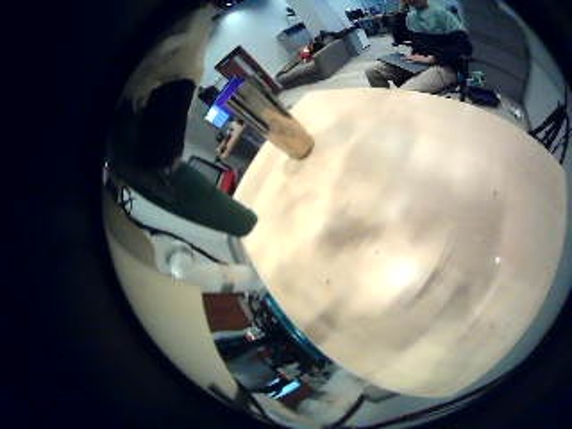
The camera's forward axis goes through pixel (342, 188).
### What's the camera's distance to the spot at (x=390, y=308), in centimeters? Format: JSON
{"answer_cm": 18.6}

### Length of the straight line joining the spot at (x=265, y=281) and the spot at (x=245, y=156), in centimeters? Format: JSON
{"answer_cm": 229.1}

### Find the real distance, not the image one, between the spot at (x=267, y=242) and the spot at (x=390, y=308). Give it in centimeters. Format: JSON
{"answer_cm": 37.4}

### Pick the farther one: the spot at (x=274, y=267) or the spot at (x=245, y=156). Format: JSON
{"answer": "spot at (x=245, y=156)"}

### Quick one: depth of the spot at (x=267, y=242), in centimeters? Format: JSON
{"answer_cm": 36.5}

